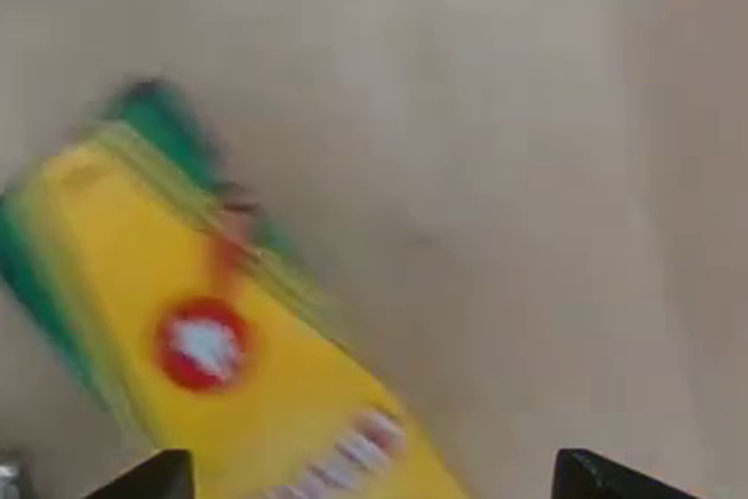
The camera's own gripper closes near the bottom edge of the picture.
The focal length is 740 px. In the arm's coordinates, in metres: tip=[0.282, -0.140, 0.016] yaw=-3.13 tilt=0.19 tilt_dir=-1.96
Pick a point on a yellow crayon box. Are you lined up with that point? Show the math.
Yellow crayon box: at (241, 474)
Where the gripper would land: (362, 453)
Offset right in the image ≈ -0.019 m
Offset up in the image ≈ -0.003 m
Image right, in the arm's axes = (cos(yaw), sin(yaw)) = (cos(-3.13), sin(-3.13)) = (-1.000, -0.012)
Image up, in the arm's axes = (-sin(yaw), cos(yaw)) = (0.012, -1.000)
Move = offset right × image right + offset up × image up = -0.019 × (-1.000, -0.012) + (-0.003) × (0.012, -1.000) = (0.019, 0.003) m
Target = tip + move = (0.282, -0.140) + (0.019, 0.003) = (0.301, -0.137) m
Distance to move = √(0.019² + 0.003²) = 0.019 m
Lined up (within 0.02 m)? 0.019 < 0.02, so yes
